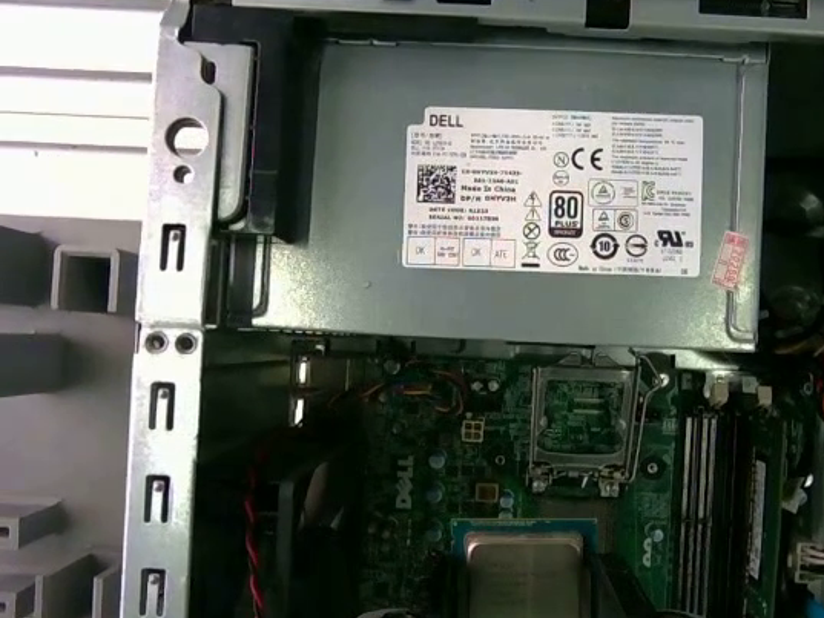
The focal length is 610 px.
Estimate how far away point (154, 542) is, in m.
0.142
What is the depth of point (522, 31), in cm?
15.7
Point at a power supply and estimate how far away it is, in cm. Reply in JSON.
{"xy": [520, 192], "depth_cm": 15.8}
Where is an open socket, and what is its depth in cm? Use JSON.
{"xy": [583, 428], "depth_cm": 29.9}
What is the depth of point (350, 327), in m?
0.158
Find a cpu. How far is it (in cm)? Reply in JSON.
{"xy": [520, 583], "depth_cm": 15.3}
